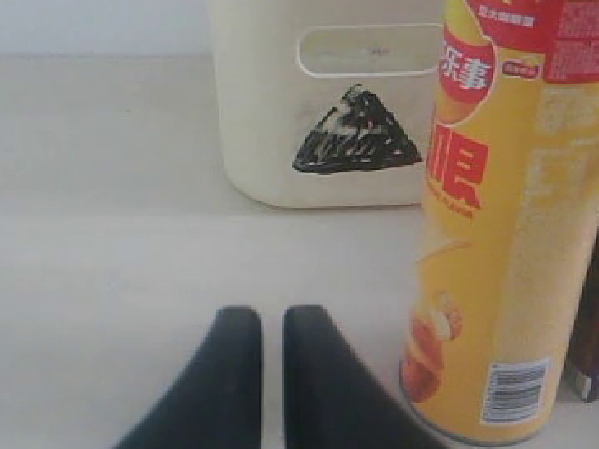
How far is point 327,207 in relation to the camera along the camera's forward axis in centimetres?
48.7

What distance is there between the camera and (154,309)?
1.343ft

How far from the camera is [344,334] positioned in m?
0.39

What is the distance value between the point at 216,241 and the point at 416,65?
10.42 inches

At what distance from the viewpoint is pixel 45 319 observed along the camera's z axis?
0.40m

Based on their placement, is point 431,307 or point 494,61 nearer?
point 494,61

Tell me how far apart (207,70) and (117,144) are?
13.5 centimetres

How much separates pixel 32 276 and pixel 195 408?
0.37m

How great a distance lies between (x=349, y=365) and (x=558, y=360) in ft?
0.81

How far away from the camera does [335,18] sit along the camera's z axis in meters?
0.40

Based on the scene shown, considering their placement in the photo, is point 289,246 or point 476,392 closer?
point 476,392

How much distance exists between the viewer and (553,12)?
0.754 ft

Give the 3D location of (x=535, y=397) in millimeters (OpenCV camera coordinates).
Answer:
(92, 67, 328)

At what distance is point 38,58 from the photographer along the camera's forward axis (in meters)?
0.67

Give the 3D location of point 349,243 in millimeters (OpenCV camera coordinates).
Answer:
(28, 11, 459)

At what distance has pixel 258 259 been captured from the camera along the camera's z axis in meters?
0.45

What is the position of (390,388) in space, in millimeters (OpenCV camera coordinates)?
(40, 73, 368)

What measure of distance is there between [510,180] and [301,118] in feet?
0.62

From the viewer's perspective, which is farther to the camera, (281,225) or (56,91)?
(56,91)

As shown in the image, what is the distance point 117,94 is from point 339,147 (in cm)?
23.4

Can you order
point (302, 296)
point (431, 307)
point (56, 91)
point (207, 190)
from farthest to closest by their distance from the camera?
point (56, 91), point (207, 190), point (302, 296), point (431, 307)

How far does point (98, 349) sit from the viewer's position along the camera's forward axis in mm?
385

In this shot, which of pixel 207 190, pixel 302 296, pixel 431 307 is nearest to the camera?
pixel 431 307
